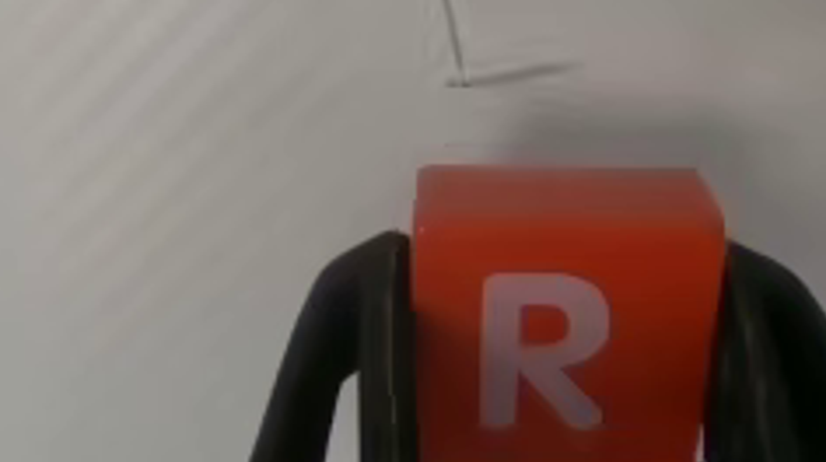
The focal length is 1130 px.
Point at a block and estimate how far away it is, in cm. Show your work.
Position in the image: (561, 253)
Edges: (417, 317), (711, 322)
Apparent size = √((711 − 417)² + (322 − 317)²) = 294 px
True size ≈ 2.9 cm
Depth = focal length × true size ÷ apparent size = 1130 × 2.9 ÷ 294 = 11.1 cm
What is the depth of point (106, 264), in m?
0.158
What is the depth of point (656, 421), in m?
0.116
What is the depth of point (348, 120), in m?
0.145
